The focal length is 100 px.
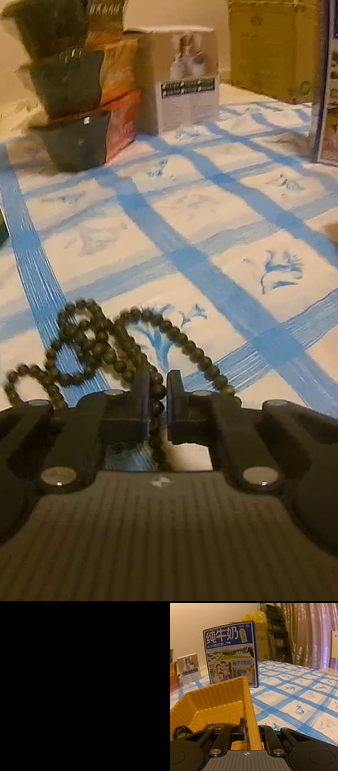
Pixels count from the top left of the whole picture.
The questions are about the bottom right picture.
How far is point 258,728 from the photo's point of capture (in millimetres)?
96

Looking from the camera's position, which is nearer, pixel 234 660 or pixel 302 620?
pixel 234 660

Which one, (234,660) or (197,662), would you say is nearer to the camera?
(234,660)

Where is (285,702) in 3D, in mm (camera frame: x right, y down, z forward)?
(96, 47, 316)

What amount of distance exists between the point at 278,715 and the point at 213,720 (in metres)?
0.162

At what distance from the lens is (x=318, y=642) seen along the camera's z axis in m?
1.236

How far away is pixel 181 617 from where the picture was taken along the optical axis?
2.657 feet

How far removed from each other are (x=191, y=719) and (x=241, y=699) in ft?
0.466

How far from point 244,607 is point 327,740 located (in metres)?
1.680

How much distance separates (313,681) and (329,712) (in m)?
0.269

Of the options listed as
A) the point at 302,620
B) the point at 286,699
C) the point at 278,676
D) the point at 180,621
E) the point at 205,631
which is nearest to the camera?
the point at 286,699

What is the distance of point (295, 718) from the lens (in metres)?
0.243

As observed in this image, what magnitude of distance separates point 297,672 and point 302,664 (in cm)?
116.2

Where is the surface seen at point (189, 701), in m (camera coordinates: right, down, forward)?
(-0.175, 0.038, 0.253)

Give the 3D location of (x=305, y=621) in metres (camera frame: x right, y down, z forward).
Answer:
(0.811, -1.016, 1.282)

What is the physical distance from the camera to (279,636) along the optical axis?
1574mm

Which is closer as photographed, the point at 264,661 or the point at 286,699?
the point at 286,699

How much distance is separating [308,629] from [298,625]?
171mm

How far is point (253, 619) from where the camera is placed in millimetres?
1124

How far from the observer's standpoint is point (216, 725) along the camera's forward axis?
18.4 centimetres

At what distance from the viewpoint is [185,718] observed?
21.1 cm

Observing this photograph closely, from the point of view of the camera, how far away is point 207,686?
26.4 cm

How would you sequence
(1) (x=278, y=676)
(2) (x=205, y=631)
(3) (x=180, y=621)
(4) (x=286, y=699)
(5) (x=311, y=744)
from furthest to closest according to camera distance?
1. (3) (x=180, y=621)
2. (1) (x=278, y=676)
3. (2) (x=205, y=631)
4. (4) (x=286, y=699)
5. (5) (x=311, y=744)
